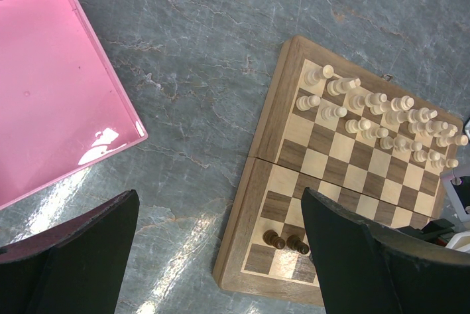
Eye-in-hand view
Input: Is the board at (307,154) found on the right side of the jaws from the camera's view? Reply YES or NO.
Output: YES
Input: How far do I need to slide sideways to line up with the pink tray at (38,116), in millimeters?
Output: Maybe 166 millimeters left.
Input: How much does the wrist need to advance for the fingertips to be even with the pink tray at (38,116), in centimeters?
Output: I'd say 11.5 centimeters.
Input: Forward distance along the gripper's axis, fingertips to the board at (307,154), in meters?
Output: 0.127 meters in the pointing direction.
